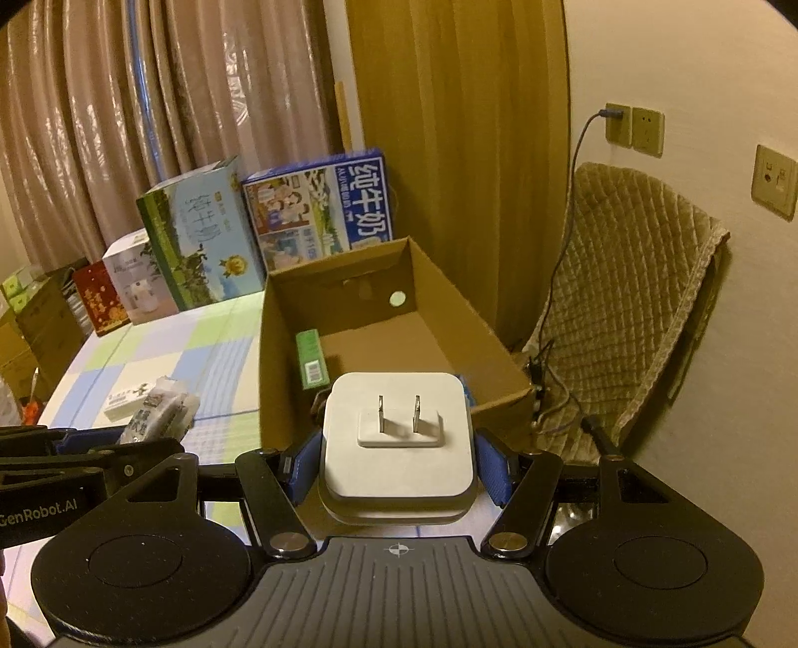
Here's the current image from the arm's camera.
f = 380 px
Q: Which direction in the image, down or up, should the brown cardboard box @ <339, 295> be moved toward the white charger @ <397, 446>?
A: Down.
Q: Would a 0.02 m gap between the fingers be too small for the white charger?
A: Yes.
Q: in terms of distance from the camera, is the brown cardboard box @ <339, 295> farther or closer than the white charger?
A: Farther.
